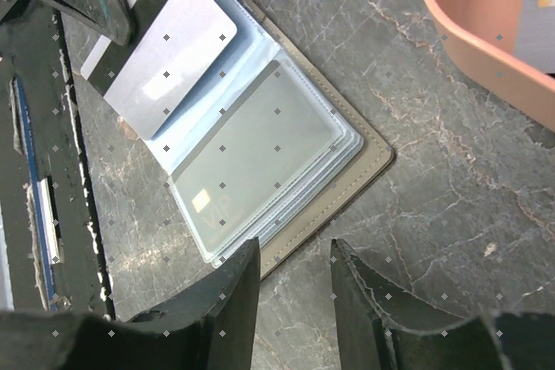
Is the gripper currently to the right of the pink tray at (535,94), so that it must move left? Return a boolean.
false
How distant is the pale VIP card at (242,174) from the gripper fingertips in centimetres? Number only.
4.8
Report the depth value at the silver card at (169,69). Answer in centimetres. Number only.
18.8
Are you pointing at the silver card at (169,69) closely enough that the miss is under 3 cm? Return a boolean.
false
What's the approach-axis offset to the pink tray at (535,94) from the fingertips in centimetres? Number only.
0.8
